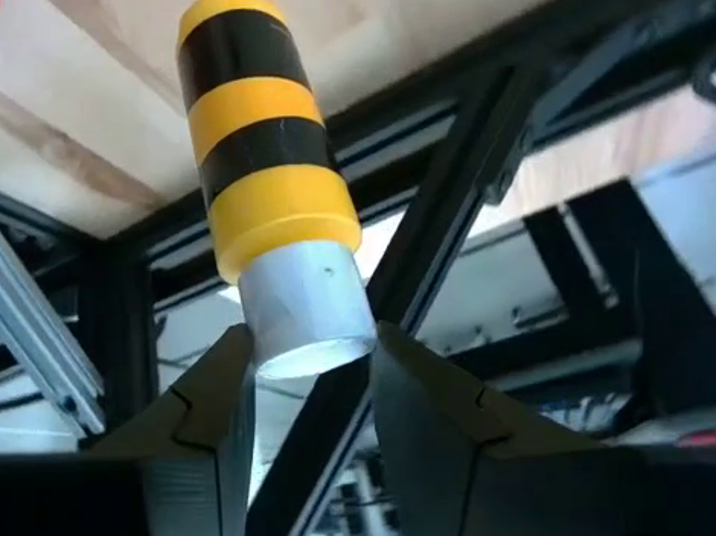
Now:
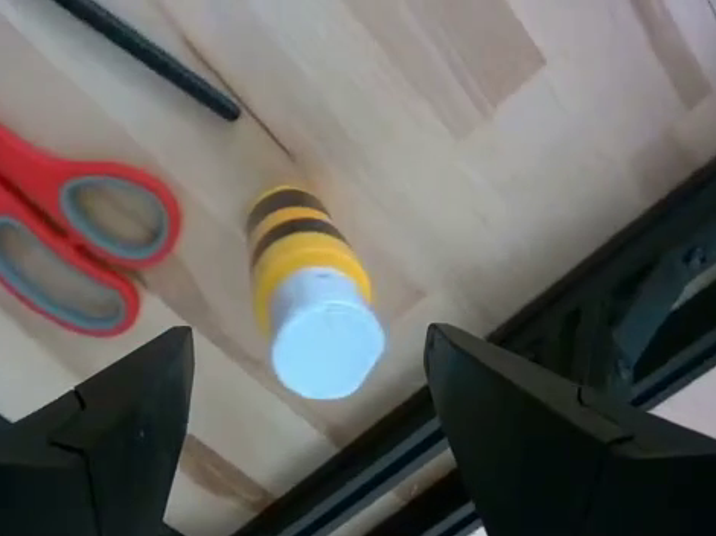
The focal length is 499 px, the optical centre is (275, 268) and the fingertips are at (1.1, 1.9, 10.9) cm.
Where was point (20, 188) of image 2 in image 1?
out of view
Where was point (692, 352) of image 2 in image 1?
[608, 103]
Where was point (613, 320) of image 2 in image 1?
[543, 82]
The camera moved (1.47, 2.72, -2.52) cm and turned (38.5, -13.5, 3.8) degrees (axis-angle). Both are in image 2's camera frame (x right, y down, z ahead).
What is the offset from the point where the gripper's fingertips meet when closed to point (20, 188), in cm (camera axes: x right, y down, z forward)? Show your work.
Same point in image 1: out of view, so can't triangulate
Depth by eye ~ 18.7 cm
Right of the camera = (x - centre x) * depth / focal length = (20 - 275) * 18.7 / 499 = -9.6 cm
Down from the camera = (y - centre y) * depth / focal length = (188 - 268) * 18.7 / 499 = -3.0 cm
From the fingertips = (right, down, depth) - fingertips = (-9.6, -3.0, 18.7) - (1.1, 1.9, 10.9) = (-10.7, -4.9, 7.8) cm
Would closing now pinch that exact spot? no
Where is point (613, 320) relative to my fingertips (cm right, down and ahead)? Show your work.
Same point in image 1: (543, 82)
Lens distortion: small
Without the rotation = (543, 82) rotated by (-38.5, 13.5, -3.8) degrees = (706, 406)
Parallax in x = 706 - 613 = 93 px
Pixels from centre = 706 - 275 = 431 px
Depth = (focal length * move right - pixels from centre * move ahead) / parallax = (499 * 1.47 - 431 * (-2.52)) / 93 = (733.53 - (-1086.12)) / 93 = 1819.65 / 93 = 19.6 cm
Right of the camera ~ 13.5 cm
Down from the camera ~ 2.1 cm
From the fingertips = (right, down, depth) - fingertips = (13.5, 2.1, 19.6) - (1.1, 1.9, 10.9) = (12.4, 0.2, 8.7) cm
Would closing now pinch that exact spot? no
